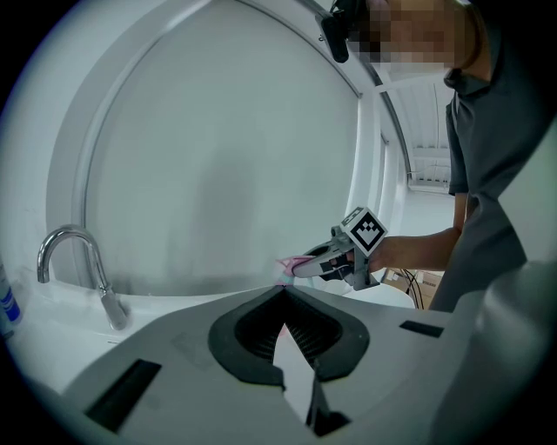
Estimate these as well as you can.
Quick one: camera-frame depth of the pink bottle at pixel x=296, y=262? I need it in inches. Somewhere near 10.6 in.
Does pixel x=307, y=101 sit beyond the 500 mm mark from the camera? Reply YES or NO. YES
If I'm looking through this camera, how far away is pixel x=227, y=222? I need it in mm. About 550 mm from the camera.
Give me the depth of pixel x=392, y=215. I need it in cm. Maybe 156.4 cm.
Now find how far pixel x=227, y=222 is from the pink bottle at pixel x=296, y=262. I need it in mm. My estimate is 394 mm.
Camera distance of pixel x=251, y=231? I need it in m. 0.623 m, roughly.
